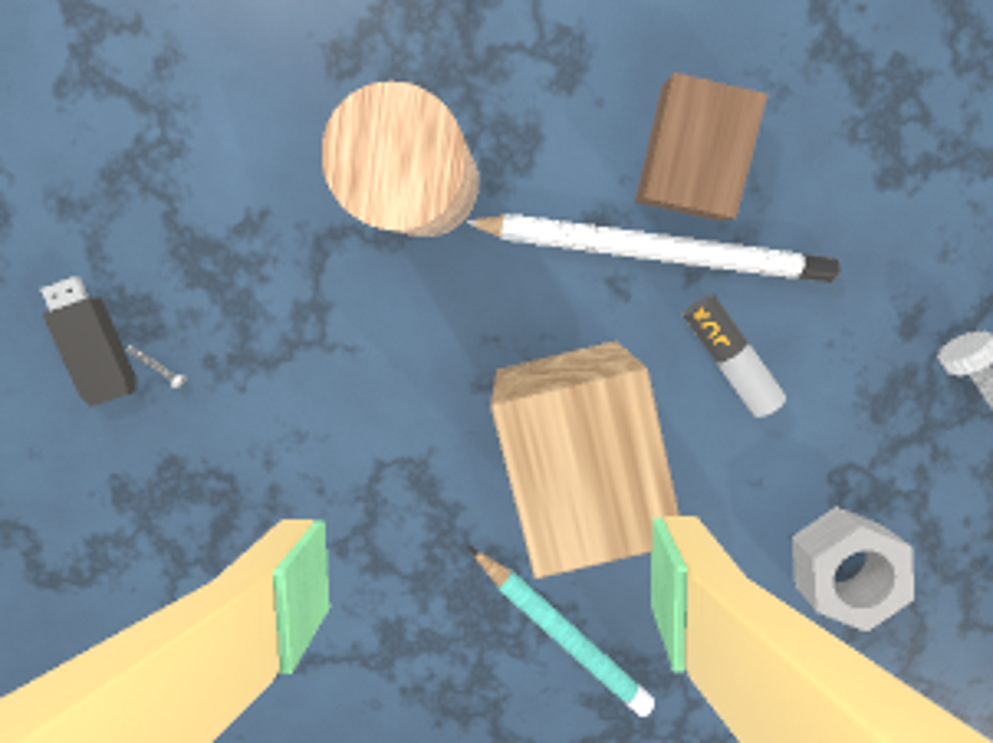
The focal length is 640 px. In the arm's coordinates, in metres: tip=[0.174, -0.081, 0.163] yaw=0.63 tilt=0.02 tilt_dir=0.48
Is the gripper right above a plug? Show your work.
Plug: at (87, 343)
Going straight down, the gripper lands at: (502, 421)
Offset right in the image ≈ -0.156 m
Offset up in the image ≈ 0.035 m
Image right, in the arm's axes = (cos(yaw), sin(yaw)) = (cos(0.63), sin(0.63)) = (0.808, 0.589)
Image up, in the arm's axes = (-sin(yaw), cos(yaw)) = (-0.589, 0.808)
Move = offset right × image right + offset up × image up = -0.156 × (0.808, 0.589) + 0.035 × (-0.589, 0.808) = (-0.147, -0.064) m
New position = tip + move = (0.174, -0.081) + (-0.147, -0.064) = (0.027, -0.145) m
Length of the move = √((-0.147)² + (-0.064)²) = 0.160 m
Lined up (within 0.02 m)? 0.160 ≥ 0.02, so no
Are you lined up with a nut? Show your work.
Nut: at (869, 583)
Going straight down, the gripper lands at: (502, 421)
Offset right in the image ≈ 0.150 m
Offset up in the image ≈ -0.067 m
Image right, in the arm's axes = (cos(yaw), sin(yaw)) = (cos(0.63), sin(0.63)) = (0.808, 0.589)
Image up, in the arm's axes = (-sin(yaw), cos(yaw)) = (-0.589, 0.808)
Move = offset right × image right + offset up × image up = 0.150 × (0.808, 0.589) + (-0.067) × (-0.589, 0.808) = (0.161, 0.034) m
New position = tip + move = (0.174, -0.081) + (0.161, 0.034) = (0.335, -0.047) m
Length of the move = √(0.161² + 0.034²) = 0.165 m
Lined up (within 0.02 m)? 0.165 ≥ 0.02, so no
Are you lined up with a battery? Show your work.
Battery: at (734, 356)
Going straight down, the gripper lands at: (502, 421)
Offset right in the image ≈ 0.089 m
Offset up in the image ≈ 0.028 m
Image right, in the arm's axes = (cos(yaw), sin(yaw)) = (cos(0.63), sin(0.63)) = (0.808, 0.589)
Image up, in the arm's axes = (-sin(yaw), cos(yaw)) = (-0.589, 0.808)
Move = offset right × image right + offset up × image up = 0.089 × (0.808, 0.589) + 0.028 × (-0.589, 0.808) = (0.055, 0.075) m
New position = tip + move = (0.174, -0.081) + (0.055, 0.075) = (0.229, -0.006) m
Length of the move = √(0.055² + 0.075²) = 0.093 m
Lined up (within 0.02 m)? 0.093 ≥ 0.02, so no
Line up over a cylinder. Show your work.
Cylinder: at (399, 159)
Going straight down, the gripper lands at: (502, 421)
Offset right in the image ≈ -0.027 m
Offset up in the image ≈ 0.094 m
Image right, in the arm's axes = (cos(yaw), sin(yaw)) = (cos(0.63), sin(0.63)) = (0.808, 0.589)
Image up, in the arm's axes = (-sin(yaw), cos(yaw)) = (-0.589, 0.808)
Move = offset right × image right + offset up × image up = -0.027 × (0.808, 0.589) + 0.094 × (-0.589, 0.808) = (-0.077, 0.060) m
New position = tip + move = (0.174, -0.081) + (-0.077, 0.060) = (0.097, -0.021) m
Length of the move = √((-0.077)² + 0.060²) = 0.098 m
Lined up to begin with (within 0.02 m)? 0.098 ≥ 0.02, so no
